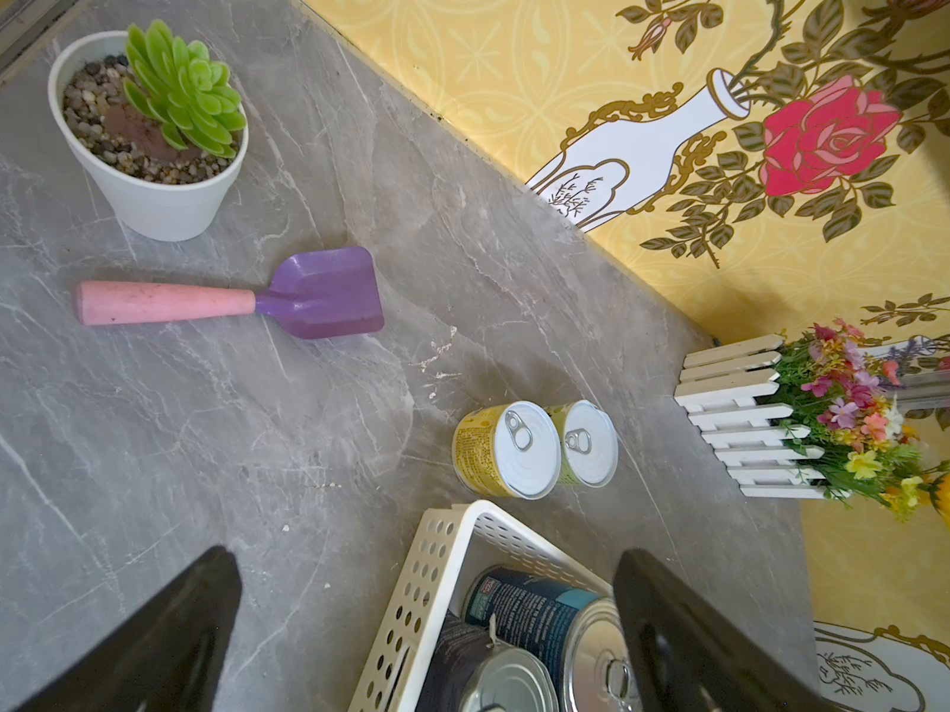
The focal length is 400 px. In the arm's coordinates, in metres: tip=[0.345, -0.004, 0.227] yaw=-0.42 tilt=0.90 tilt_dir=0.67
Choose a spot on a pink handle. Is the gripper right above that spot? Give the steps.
Pink handle: at (110, 302)
Where the gripper would land: (261, 508)
Error right in the image: about -0.103 m
Error up in the image: about 0.113 m
Image right, in the arm's axes = (cos(yaw), sin(yaw)) = (cos(-0.42), sin(-0.42)) = (0.913, -0.408)
Image up, in the arm's axes = (-sin(yaw), cos(yaw)) = (0.408, 0.913)
Move = error right * image right + error up * image up = -0.103 * (0.913, -0.408) + 0.113 * (0.408, 0.913) = (-0.048, 0.145) m
Target = tip + move = (0.345, -0.004) + (-0.048, 0.145) = (0.297, 0.141) m
Length of the move = sqrt((-0.048)^2 + 0.145^2) = 0.153 m
Lined up (within 0.02 m)? 0.153 >= 0.02, so no
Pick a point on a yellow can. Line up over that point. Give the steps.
Yellow can: at (506, 441)
Where the gripper would land: (261, 508)
Error right in the image: about 0.175 m
Error up in the image: about 0.047 m
Image right, in the arm's axes = (cos(yaw), sin(yaw)) = (cos(-0.42), sin(-0.42)) = (0.913, -0.408)
Image up, in the arm's axes = (-sin(yaw), cos(yaw)) = (0.408, 0.913)
Move = error right * image right + error up * image up = 0.175 * (0.913, -0.408) + 0.047 * (0.408, 0.913) = (0.179, -0.028) m
Target = tip + move = (0.345, -0.004) + (0.179, -0.028) = (0.524, -0.032) m
Length of the move = sqrt(0.179^2 + (-0.028)^2) = 0.181 m
Lined up to begin with (within 0.02 m)? 0.181 >= 0.02, so no
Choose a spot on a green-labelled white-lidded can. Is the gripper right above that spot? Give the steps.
Green-labelled white-lidded can: at (589, 441)
Where the gripper would land: (261, 508)
Error right in the image: about 0.278 m
Error up in the image: about 0.051 m
Image right, in the arm's axes = (cos(yaw), sin(yaw)) = (cos(-0.42), sin(-0.42)) = (0.913, -0.408)
Image up, in the arm's axes = (-sin(yaw), cos(yaw)) = (0.408, 0.913)
Move = error right * image right + error up * image up = 0.278 * (0.913, -0.408) + 0.051 * (0.408, 0.913) = (0.275, -0.067) m
Target = tip + move = (0.345, -0.004) + (0.275, -0.067) = (0.620, -0.071) m
Length of the move = sqrt(0.275^2 + (-0.067)^2) = 0.283 m
Lined up (within 0.02 m)? 0.283 >= 0.02, so no
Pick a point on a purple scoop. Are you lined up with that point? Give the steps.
Purple scoop: at (320, 298)
Where the gripper would land: (261, 508)
Error right in the image: about 0.027 m
Error up in the image: about 0.151 m
Image right, in the arm's axes = (cos(yaw), sin(yaw)) = (cos(-0.42), sin(-0.42)) = (0.913, -0.408)
Image up, in the arm's axes = (-sin(yaw), cos(yaw)) = (0.408, 0.913)
Move = error right * image right + error up * image up = 0.027 * (0.913, -0.408) + 0.151 * (0.408, 0.913) = (0.086, 0.127) m
Target = tip + move = (0.345, -0.004) + (0.086, 0.127) = (0.431, 0.123) m
Length of the move = sqrt(0.086^2 + 0.127^2) = 0.153 m
Lined up (within 0.02 m)? 0.153 >= 0.02, so no
